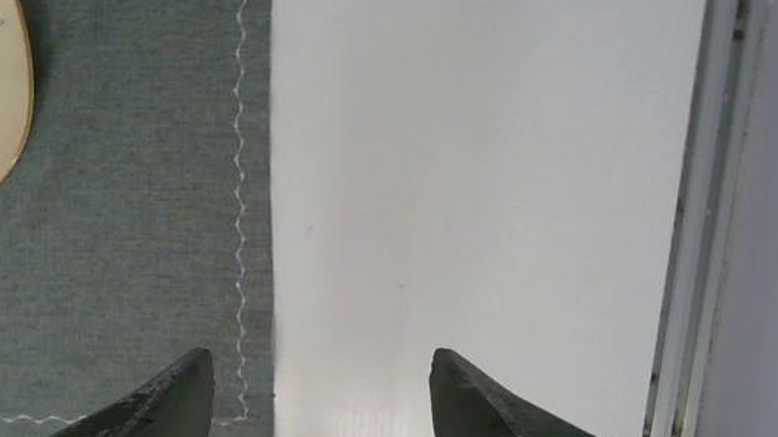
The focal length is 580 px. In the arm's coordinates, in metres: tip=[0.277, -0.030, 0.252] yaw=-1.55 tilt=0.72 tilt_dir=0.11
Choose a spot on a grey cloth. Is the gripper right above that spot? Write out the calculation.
Grey cloth: pixel (6, 316)
Going straight down, the gripper lands at: (348, 254)
Offset right in the picture: about -0.244 m
Offset up in the picture: about -0.047 m
Picture right, in the arm's axes = (cos(yaw), sin(yaw)) = (cos(-1.55), sin(-1.55)) = (0.021, -1.000)
Picture up, in the arm's axes = (-sin(yaw), cos(yaw)) = (1.000, 0.021)
Move = offset right * picture right + offset up * picture up = -0.244 * (0.021, -1.000) + (-0.047) * (1.000, 0.021) = (-0.052, 0.243) m
Target = tip + move = (0.277, -0.030) + (-0.052, 0.243) = (0.225, 0.213) m
Length of the move = sqrt((-0.052)^2 + 0.243^2) = 0.249 m
Lined up (within 0.02 m)? 0.249 >= 0.02, so no
